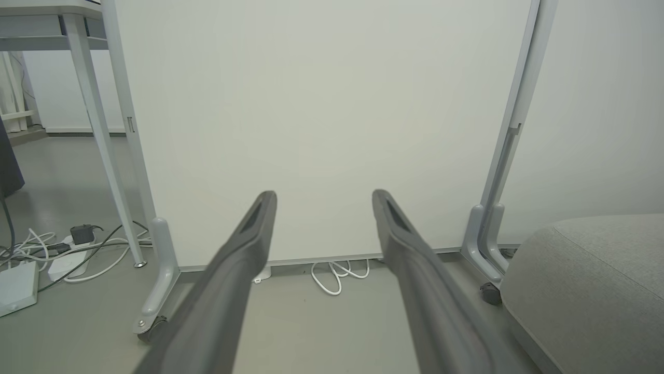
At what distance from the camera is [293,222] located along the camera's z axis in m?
0.742

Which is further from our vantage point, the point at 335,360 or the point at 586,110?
the point at 586,110

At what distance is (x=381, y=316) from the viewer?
699 mm

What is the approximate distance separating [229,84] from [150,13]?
206mm

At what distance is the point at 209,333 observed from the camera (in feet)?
0.184

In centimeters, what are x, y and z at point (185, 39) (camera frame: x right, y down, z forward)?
(-31.8, -30.4, 53.8)

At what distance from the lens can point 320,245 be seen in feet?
2.576

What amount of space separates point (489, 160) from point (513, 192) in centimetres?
16.7

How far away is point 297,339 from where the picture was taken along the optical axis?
629 mm

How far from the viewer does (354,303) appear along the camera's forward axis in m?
0.739

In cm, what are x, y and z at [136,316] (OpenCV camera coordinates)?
(-53.8, 37.7, 67.2)

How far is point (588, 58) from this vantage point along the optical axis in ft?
2.231

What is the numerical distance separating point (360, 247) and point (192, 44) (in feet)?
2.306

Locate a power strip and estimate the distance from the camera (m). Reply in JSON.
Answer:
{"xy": [68, 265], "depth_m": 0.797}

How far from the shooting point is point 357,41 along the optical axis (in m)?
0.589

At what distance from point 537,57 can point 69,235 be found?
5.745ft

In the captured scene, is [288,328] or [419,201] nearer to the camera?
[288,328]

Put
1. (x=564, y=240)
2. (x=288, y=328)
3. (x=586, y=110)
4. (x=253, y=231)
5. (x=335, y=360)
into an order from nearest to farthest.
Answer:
(x=253, y=231) → (x=564, y=240) → (x=335, y=360) → (x=288, y=328) → (x=586, y=110)
